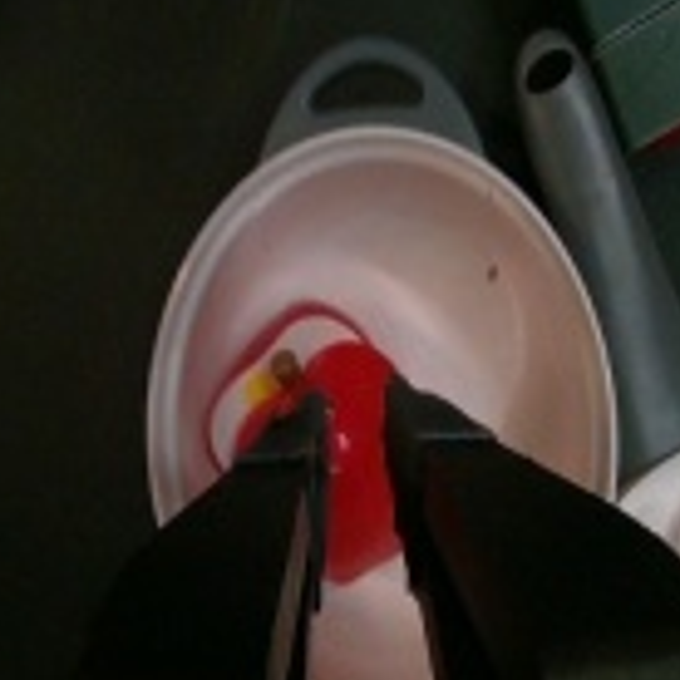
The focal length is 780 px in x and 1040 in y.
<question>Tell me the distance from the viewpoint to the spot at pixel <298, 445>. Tell me briefly.</question>
<answer>Roughly 4.6 in.</answer>
<question>Which one is more distant from the lens: the spot at pixel <273, 519> or the spot at pixel <258, 652>? Tell me briefly.</question>
<answer>Looks like the spot at pixel <273, 519>.</answer>
<question>I want to know how far the spot at pixel <36, 613> is from the camera. Tell me briefly.</question>
<answer>Somewhere near 10.0 in.</answer>
<question>The spot at pixel <273, 519> from the spot at pixel <135, 490>, distance? Answer in a sentence.</question>
<answer>I get 6.5 in.</answer>
<question>Need depth of the spot at pixel <22, 273> from the camera. Answer in a sentence.</question>
<answer>I'd estimate 10.1 in.</answer>
